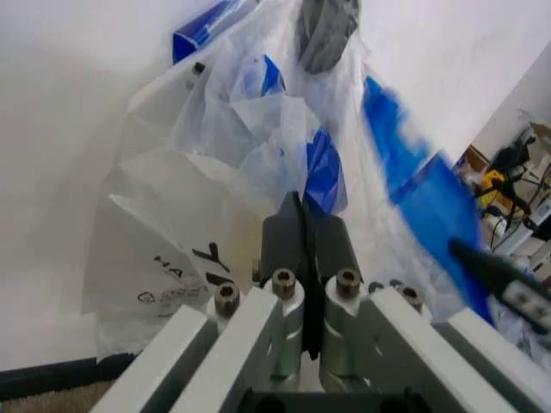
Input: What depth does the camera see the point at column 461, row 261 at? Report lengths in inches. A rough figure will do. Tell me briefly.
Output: Estimated at 8 inches.
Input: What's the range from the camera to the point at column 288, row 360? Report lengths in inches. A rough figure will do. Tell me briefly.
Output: 4 inches, roughly.
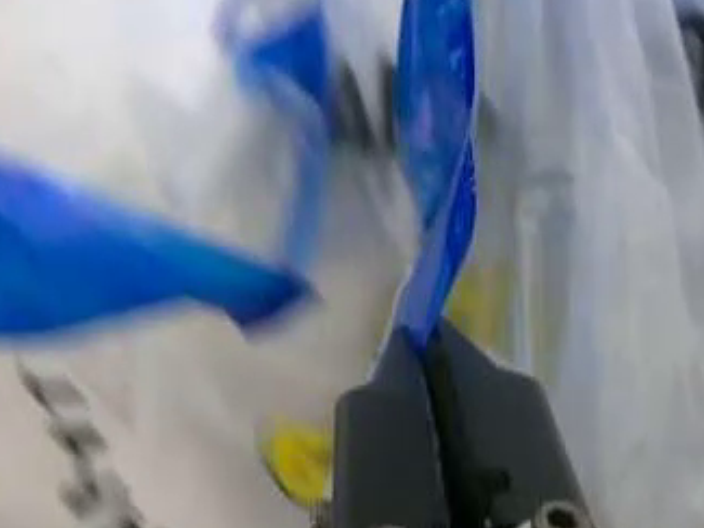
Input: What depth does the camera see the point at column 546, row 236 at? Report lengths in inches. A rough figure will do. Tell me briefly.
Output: Estimated at 12 inches.
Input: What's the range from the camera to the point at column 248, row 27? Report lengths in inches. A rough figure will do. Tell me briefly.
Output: 14 inches, roughly.
